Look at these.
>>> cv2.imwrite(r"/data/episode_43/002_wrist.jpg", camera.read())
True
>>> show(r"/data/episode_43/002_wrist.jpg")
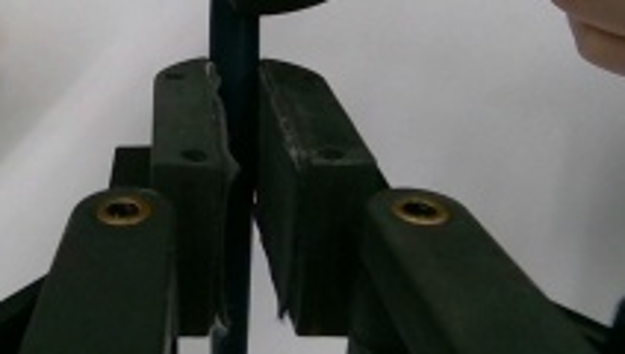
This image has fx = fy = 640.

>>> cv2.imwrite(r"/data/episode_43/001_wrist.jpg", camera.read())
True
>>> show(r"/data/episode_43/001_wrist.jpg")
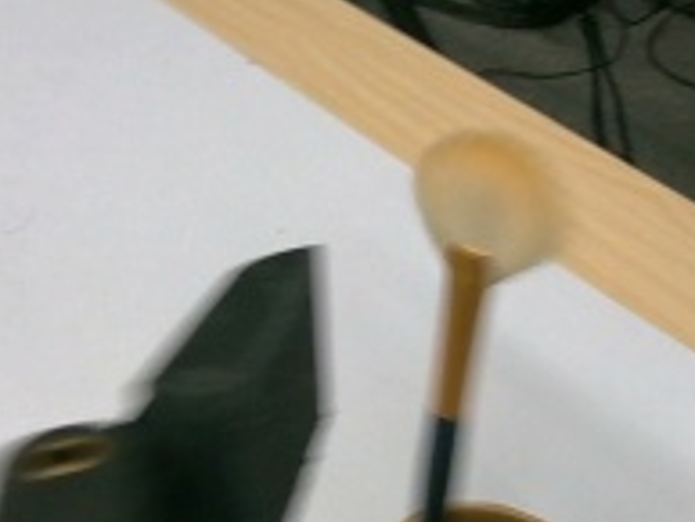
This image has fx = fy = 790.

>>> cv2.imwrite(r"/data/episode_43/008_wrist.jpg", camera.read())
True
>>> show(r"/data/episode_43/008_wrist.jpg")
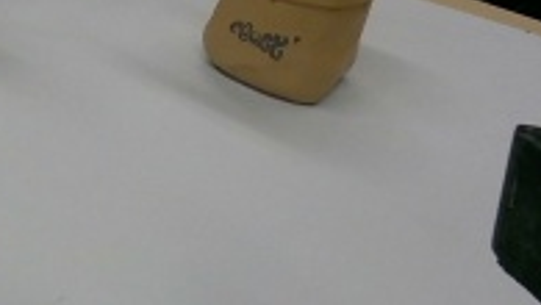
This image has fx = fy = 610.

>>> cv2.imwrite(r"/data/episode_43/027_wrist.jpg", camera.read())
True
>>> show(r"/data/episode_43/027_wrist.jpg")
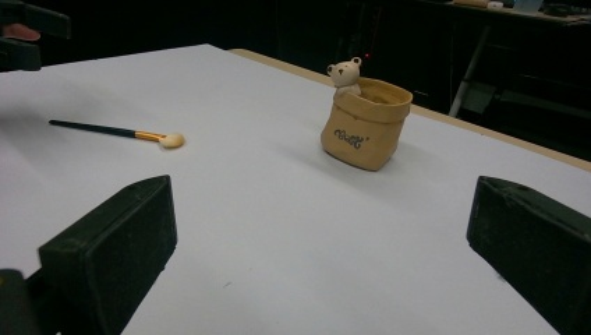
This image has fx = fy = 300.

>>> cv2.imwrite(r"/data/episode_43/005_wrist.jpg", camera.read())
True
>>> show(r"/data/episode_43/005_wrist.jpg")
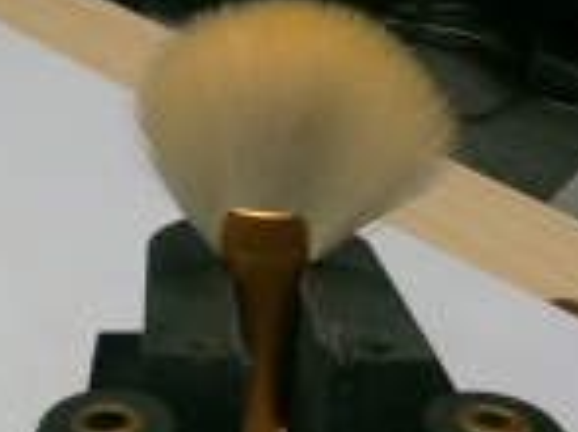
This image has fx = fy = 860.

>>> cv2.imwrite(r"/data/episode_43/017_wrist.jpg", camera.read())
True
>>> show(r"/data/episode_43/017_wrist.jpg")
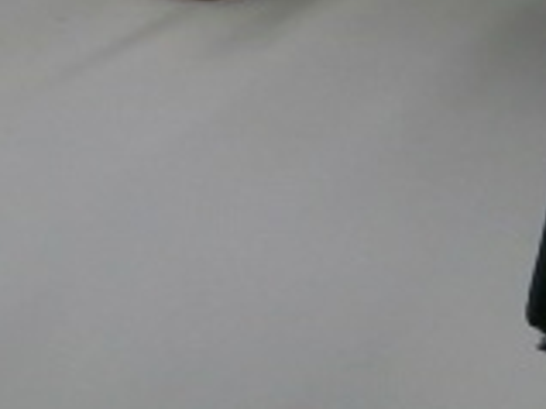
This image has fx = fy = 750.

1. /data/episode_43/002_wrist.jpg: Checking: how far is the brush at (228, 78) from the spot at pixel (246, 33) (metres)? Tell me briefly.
Roughly 0.007 metres.
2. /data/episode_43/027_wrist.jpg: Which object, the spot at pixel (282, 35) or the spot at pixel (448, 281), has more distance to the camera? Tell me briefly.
The spot at pixel (282, 35) is more distant.
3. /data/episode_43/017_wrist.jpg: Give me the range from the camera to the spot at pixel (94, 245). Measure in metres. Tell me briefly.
Around 0.221 metres.
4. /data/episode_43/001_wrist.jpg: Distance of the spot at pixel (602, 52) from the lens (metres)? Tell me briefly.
1.565 metres.
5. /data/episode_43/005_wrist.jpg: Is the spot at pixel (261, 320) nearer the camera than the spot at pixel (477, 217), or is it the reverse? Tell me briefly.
The spot at pixel (261, 320), it seems.
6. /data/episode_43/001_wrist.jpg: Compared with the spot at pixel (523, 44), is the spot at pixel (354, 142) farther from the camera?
no
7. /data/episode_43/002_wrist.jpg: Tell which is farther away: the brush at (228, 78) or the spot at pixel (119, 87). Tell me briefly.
My answer is the spot at pixel (119, 87).
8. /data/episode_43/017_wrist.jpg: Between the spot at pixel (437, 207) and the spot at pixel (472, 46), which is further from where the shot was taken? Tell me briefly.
The spot at pixel (472, 46) is more distant.
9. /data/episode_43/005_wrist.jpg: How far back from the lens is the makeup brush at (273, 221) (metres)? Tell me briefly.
0.091 metres or so.
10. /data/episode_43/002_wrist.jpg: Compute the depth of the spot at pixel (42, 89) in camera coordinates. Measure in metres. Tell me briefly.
Around 0.256 metres.
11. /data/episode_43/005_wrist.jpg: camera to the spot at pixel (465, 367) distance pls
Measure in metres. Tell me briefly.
Depth: 0.369 metres.
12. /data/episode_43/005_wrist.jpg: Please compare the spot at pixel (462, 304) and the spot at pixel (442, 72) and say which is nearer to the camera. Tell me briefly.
Should be the spot at pixel (462, 304).
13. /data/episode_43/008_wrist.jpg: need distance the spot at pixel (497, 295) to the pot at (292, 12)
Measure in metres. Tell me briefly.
Looks like 0.149 metres.
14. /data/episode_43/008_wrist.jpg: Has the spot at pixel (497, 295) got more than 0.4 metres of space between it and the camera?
no
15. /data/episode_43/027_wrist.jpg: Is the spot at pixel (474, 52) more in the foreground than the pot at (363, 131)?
no
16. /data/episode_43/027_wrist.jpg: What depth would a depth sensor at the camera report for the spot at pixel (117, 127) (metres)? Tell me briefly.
That's 0.359 metres.
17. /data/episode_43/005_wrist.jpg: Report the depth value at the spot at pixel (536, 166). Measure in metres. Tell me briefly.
About 1.649 metres.
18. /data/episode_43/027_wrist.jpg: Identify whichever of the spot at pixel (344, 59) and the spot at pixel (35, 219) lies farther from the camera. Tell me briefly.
I think the spot at pixel (344, 59).
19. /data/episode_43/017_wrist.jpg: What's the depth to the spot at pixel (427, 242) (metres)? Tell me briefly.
Close to 0.240 metres.
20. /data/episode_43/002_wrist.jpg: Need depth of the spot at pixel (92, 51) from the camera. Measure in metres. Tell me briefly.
0.275 metres from the camera.
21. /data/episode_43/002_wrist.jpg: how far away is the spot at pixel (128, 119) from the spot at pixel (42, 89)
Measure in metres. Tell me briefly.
Best guess: 0.041 metres.
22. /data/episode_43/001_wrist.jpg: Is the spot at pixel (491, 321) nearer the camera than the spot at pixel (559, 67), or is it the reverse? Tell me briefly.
It looks like the spot at pixel (491, 321) is nearer.
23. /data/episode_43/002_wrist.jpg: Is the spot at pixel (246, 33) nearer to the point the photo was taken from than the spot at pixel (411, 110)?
yes
